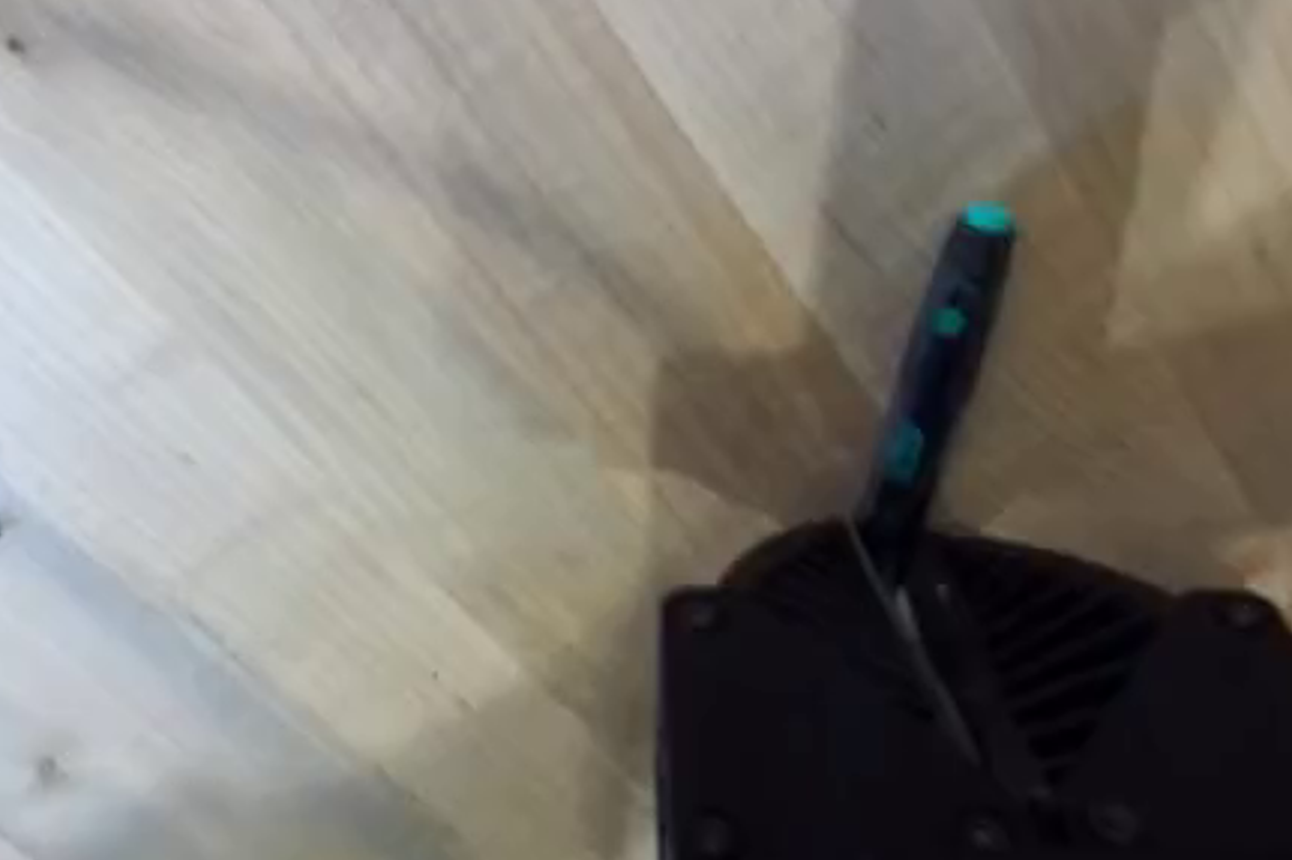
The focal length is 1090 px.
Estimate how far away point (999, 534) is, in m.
0.207
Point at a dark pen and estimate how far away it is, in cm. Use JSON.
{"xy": [936, 364], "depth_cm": 18.5}
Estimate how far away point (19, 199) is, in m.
0.180
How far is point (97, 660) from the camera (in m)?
0.232
